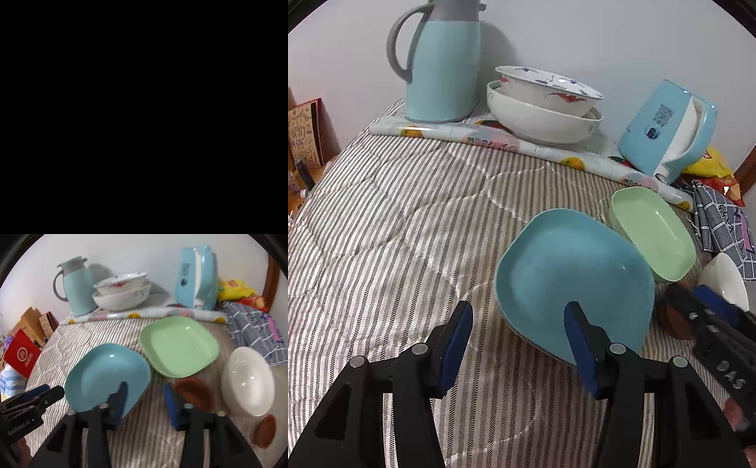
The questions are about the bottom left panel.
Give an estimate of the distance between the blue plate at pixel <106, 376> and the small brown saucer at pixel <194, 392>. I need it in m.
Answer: 0.156
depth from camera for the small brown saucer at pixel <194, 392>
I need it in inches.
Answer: 6.0
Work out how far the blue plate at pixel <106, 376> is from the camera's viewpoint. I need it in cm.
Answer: 19.8
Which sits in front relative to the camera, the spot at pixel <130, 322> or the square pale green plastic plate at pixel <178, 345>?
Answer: square pale green plastic plate at pixel <178, 345>
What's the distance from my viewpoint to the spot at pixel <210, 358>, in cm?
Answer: 18.2
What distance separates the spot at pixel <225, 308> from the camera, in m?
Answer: 0.228
